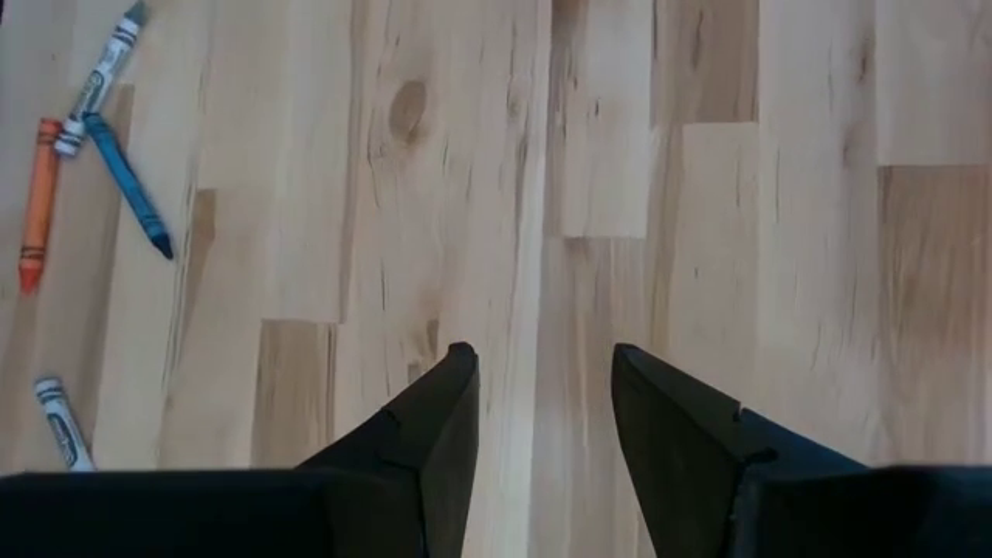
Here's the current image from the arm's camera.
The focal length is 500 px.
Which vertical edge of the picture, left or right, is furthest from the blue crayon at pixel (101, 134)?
right
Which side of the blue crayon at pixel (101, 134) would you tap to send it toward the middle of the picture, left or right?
left
